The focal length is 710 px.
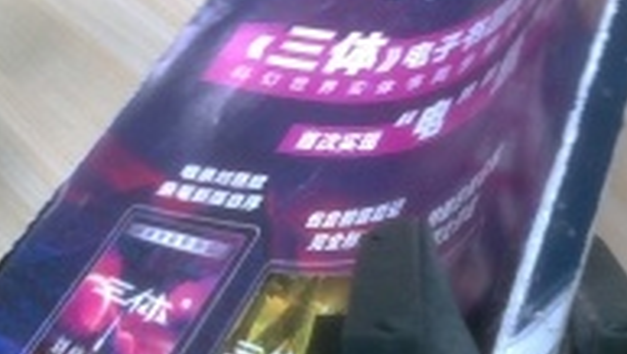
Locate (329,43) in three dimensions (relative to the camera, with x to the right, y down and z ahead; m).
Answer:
(0.006, -0.039, 0.214)

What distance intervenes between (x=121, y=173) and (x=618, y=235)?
0.138 metres

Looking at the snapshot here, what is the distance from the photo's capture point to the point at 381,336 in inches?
2.91

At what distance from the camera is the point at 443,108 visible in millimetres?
179

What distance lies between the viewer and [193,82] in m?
0.224

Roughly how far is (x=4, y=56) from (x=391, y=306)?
9.04 inches

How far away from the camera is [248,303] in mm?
174

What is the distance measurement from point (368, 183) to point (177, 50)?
0.091 meters

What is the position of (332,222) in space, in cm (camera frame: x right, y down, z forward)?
(0.5, 1.2, 17.7)

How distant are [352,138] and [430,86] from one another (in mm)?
25

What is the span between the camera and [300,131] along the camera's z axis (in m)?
0.198

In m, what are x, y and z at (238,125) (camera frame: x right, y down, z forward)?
(-0.020, -0.014, 0.208)

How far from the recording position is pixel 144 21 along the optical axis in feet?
0.848

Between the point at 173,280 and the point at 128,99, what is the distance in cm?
7.7

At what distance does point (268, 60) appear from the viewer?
218 millimetres

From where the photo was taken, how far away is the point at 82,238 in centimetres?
20.3

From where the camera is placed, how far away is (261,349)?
166 mm

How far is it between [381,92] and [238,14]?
6.4cm
